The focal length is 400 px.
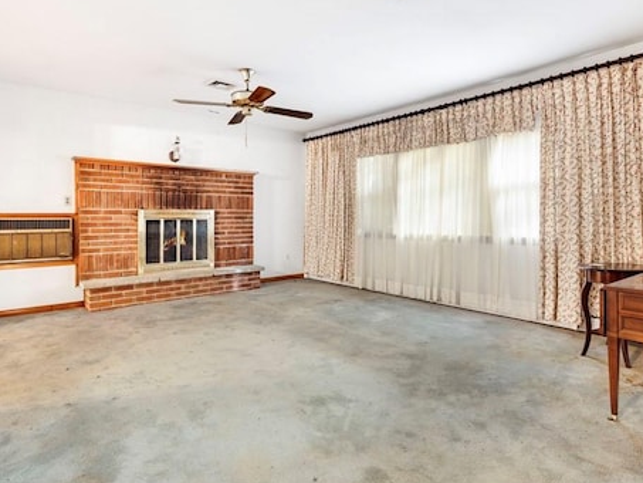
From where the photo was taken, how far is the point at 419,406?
2.31m

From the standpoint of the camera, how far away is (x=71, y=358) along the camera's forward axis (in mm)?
3213

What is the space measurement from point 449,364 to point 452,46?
265cm

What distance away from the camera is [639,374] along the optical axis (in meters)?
2.72

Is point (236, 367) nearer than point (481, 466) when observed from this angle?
No

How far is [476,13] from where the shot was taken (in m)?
2.80

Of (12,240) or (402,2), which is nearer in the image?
(402,2)

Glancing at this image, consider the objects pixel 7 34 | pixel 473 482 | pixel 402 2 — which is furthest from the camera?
pixel 7 34

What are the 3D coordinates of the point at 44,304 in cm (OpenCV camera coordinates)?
(-321, 72, 487)

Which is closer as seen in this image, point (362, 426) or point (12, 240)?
point (362, 426)

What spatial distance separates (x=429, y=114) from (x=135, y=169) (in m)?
3.85

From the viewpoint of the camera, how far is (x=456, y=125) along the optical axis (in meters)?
4.61

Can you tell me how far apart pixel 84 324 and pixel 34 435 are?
233cm

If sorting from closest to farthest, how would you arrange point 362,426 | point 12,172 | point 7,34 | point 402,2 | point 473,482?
point 473,482 < point 362,426 < point 402,2 < point 7,34 < point 12,172

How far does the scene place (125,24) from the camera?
310cm

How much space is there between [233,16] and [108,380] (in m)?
2.71

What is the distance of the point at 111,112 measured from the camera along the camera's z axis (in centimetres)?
517

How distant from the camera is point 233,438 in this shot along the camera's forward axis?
2033 millimetres

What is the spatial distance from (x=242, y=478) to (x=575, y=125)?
153 inches

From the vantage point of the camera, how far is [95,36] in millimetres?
3320

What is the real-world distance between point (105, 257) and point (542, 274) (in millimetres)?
5032

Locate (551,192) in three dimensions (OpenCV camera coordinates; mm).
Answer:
(2263, -486, 3791)

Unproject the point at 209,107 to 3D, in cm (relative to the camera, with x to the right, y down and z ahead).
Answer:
(-152, -185, 547)
